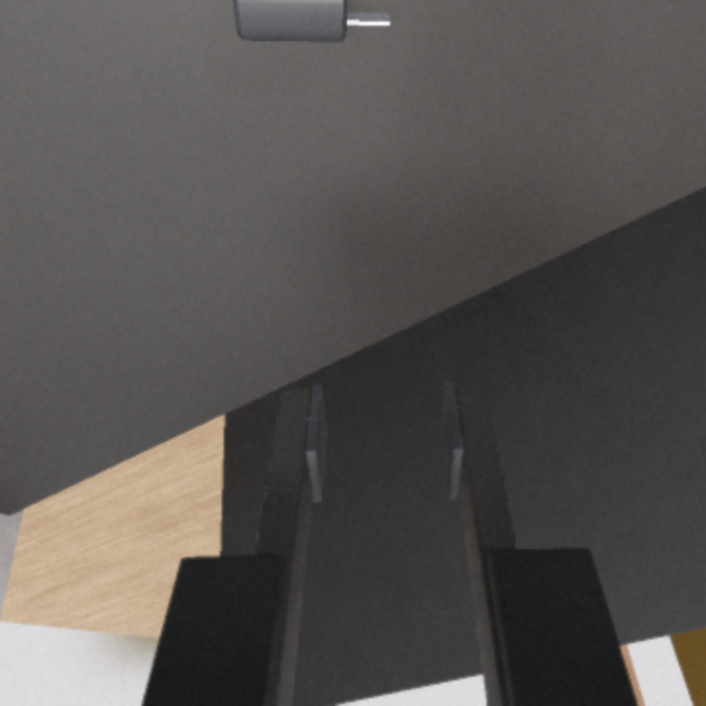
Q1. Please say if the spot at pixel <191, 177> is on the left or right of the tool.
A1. Hmm, left.

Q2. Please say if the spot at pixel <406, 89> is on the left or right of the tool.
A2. Hmm, right.

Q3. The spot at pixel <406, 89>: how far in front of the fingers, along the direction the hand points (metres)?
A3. 0.183 m.

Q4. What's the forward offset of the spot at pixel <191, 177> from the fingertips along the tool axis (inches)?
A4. 7.3 in ahead.

